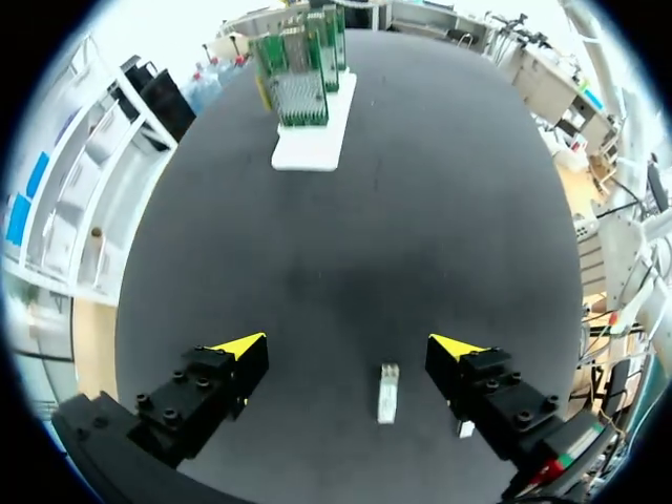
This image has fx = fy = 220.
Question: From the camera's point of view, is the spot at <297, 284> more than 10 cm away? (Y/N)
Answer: Y

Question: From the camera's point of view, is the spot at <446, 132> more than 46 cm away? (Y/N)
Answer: N

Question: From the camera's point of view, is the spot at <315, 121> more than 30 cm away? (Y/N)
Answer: N

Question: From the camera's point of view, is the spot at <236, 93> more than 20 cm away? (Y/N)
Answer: Y

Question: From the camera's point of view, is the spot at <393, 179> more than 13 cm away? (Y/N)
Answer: Y

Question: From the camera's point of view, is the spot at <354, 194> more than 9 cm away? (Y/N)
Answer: Y

